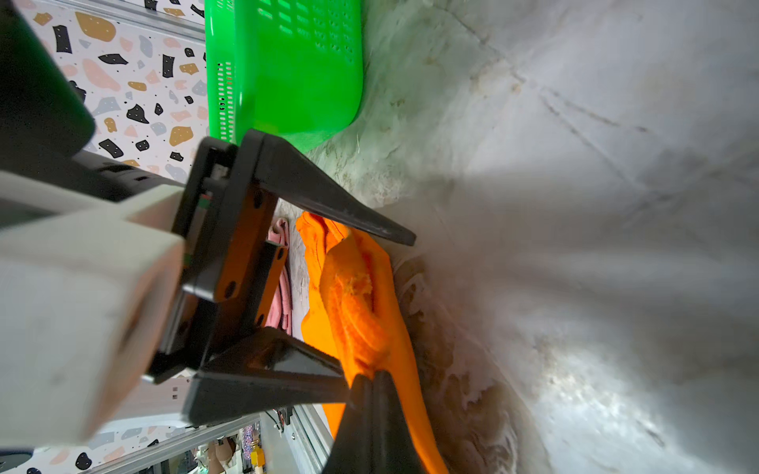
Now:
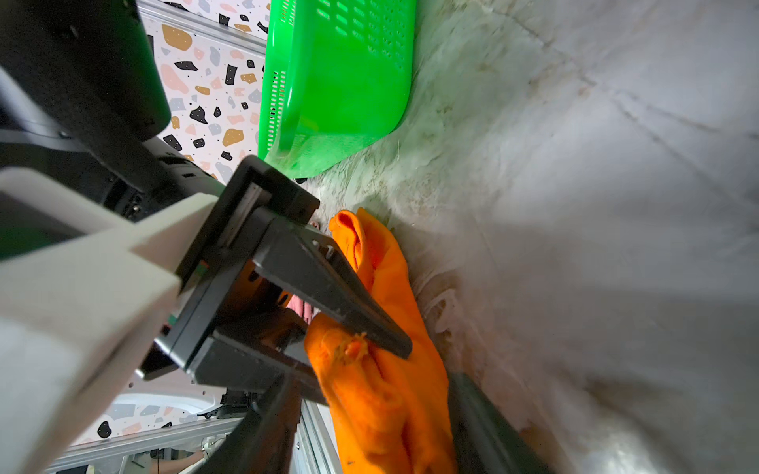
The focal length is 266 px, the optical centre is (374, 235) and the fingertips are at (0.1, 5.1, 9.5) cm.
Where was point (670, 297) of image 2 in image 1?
[590, 265]
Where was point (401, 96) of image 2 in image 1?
[355, 89]
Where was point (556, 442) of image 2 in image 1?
[515, 394]
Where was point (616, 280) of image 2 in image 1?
[551, 254]
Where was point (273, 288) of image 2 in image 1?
[249, 306]
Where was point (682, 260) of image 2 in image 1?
[597, 234]
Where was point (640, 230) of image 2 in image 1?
[566, 211]
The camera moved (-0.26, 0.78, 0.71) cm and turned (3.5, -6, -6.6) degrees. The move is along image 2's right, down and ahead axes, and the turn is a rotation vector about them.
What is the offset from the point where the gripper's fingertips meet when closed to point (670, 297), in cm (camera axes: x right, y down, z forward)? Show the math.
Same point in image 1: (590, 265)
Lens distortion: small
Without the rotation = (590, 265) rotated by (-3.5, 6, 6.6) degrees = (637, 315)
Shift in x = 637 − 670 = -33 px
Pixels from centre = 637 − 374 = 263 px
Depth = (focal length × move right − pixels from centre × move ahead) / shift = (266 × (-0.26) − 263 × 0.71) / (-33) = (-69.16 − 186.73) / (-33) = -255.89 / (-33) = 7.8 cm
Right of the camera = (x − centre x) × depth / focal length = (670 − 374) × 7.8 / 266 = 8.7 cm
Down from the camera = (y − centre y) × depth / focal length = (297 − 235) × 7.8 / 266 = 1.8 cm
Offset = (right, down, depth) − fingertips = (8.7, 1.8, 7.8) − (0.1, 5.1, 9.5) = (8.6, -3.3, -1.7) cm
Would closing now pinch that exact spot? no
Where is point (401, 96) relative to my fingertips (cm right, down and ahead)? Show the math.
Same point in image 1: (355, 89)
Lens distortion: small
Without the rotation = (355, 89) rotated by (-3.5, 6, 6.6) degrees = (398, 110)
Shift in y = 110 − 96 = 14 px
Pixels from centre = 110 − 235 = -125 px
Depth = (focal length × move down − pixels from centre × move ahead) / shift = (266 × 0.78 − (-125) × 0.71) / 14 = (207.48 − (-88.75)) / 14 = 296.23 / 14 = 21.2 cm
Right of the camera ≈ 2.2 cm
Down from the camera ≈ -10.3 cm
Offset = (right, down, depth) − fingertips = (2.2, -10.3, 21.2) − (0.1, 5.1, 9.5) = (2.1, -15.4, 11.7) cm
Would closing now pinch that exact spot? no
